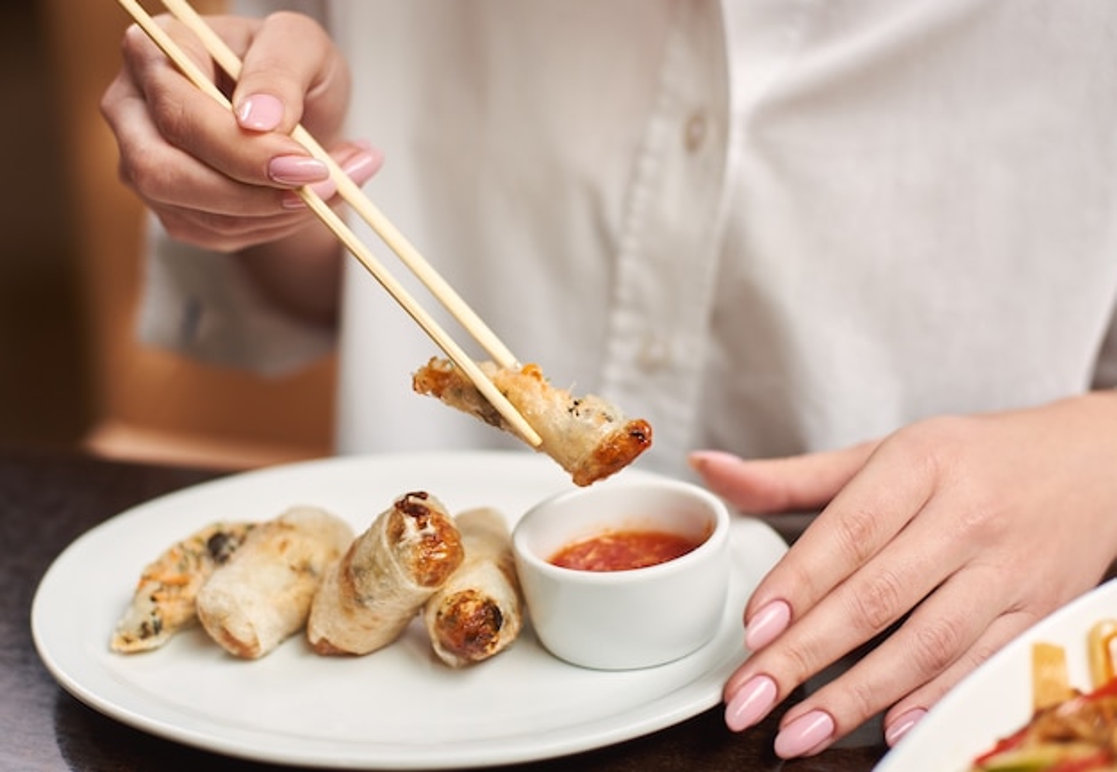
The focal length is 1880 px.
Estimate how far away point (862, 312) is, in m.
0.738
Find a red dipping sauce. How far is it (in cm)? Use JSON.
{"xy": [623, 551], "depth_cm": 61.3}
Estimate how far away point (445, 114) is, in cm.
79.7
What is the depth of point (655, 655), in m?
0.576
